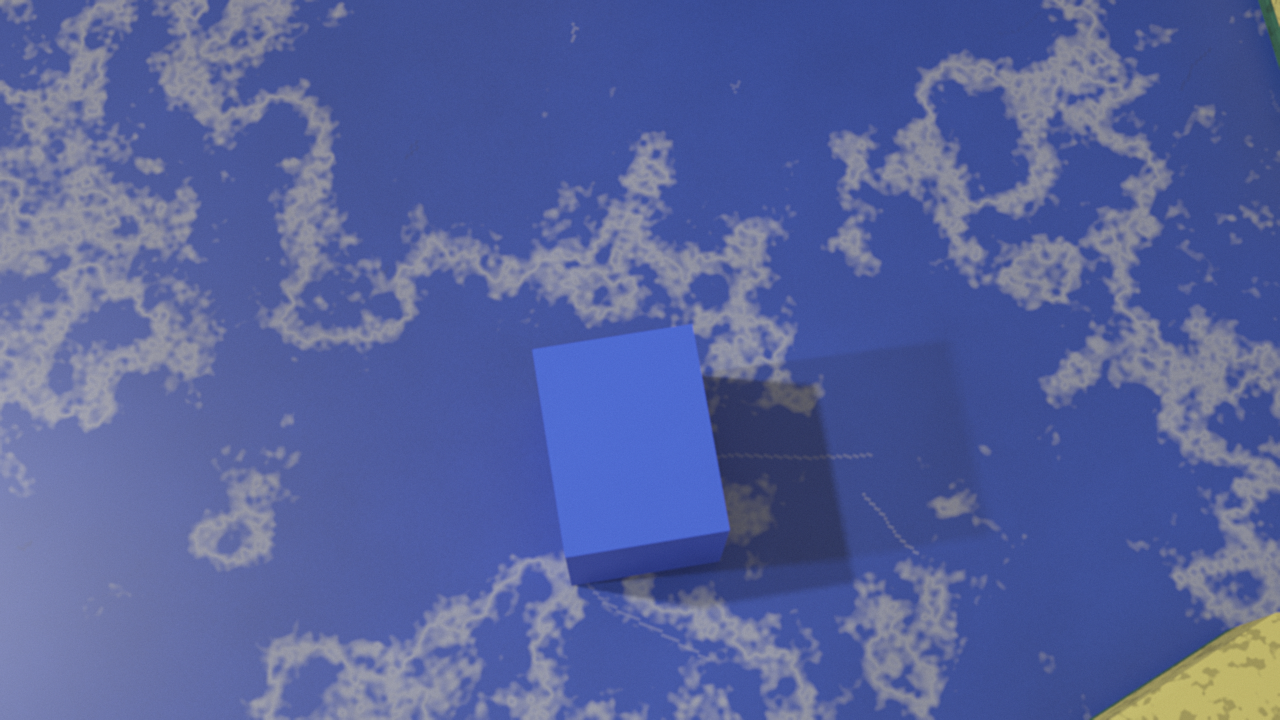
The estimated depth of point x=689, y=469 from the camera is 37.8 centimetres.
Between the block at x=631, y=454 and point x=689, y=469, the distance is 1.3 centimetres.
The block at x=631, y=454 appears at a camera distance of 37.9 centimetres.
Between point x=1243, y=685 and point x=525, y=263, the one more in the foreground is point x=1243, y=685.
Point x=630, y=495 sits 37.7 centimetres from the camera.
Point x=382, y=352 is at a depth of 43.0 centimetres.
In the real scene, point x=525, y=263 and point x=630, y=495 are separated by 8.3 centimetres, point to point.
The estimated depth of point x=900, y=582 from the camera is 41.6 centimetres.
